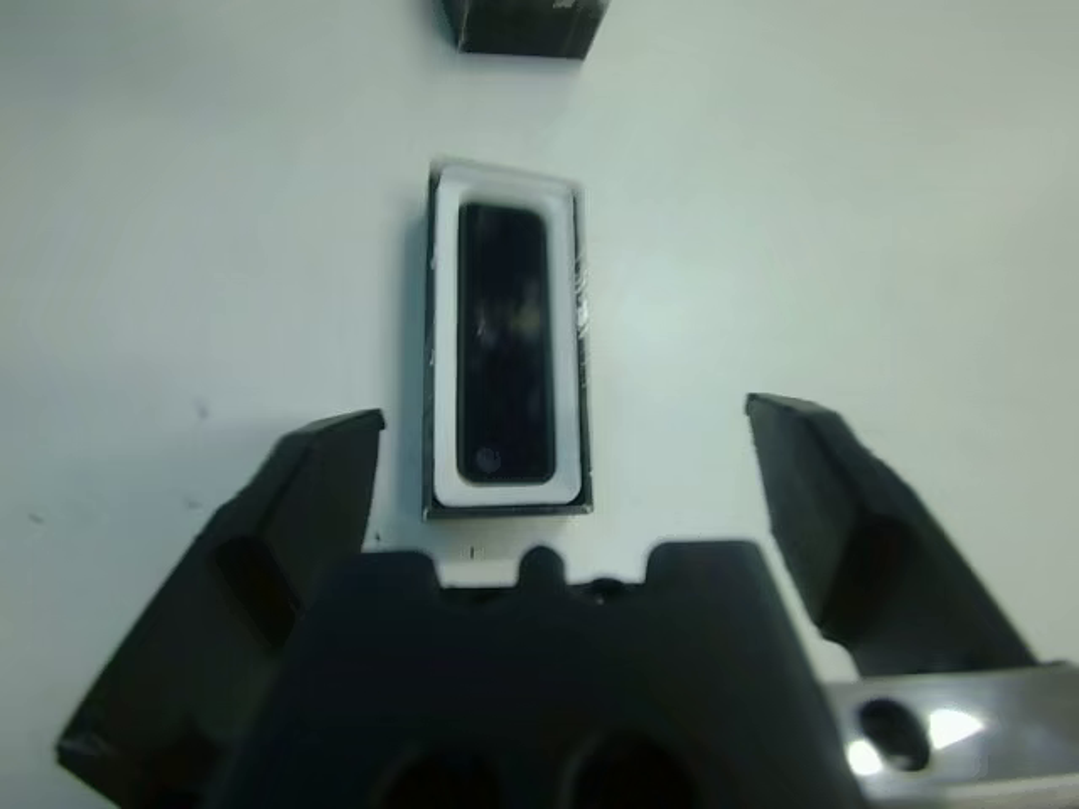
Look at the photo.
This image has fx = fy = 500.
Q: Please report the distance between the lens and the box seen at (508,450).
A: about 5.6 inches
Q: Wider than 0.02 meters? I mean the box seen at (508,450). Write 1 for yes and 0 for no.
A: 1
